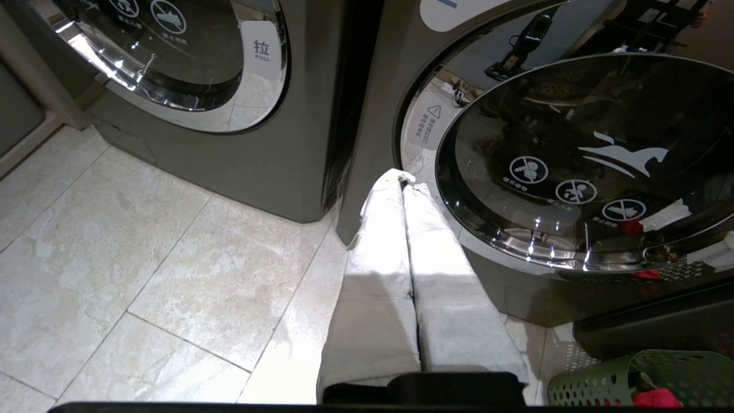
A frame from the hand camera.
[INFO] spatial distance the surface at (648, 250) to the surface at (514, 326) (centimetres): 48.8
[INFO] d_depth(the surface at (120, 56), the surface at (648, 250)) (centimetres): 11.9
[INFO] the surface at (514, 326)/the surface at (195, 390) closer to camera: surface at (195, 390)
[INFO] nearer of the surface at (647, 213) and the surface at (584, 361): surface at (647, 213)
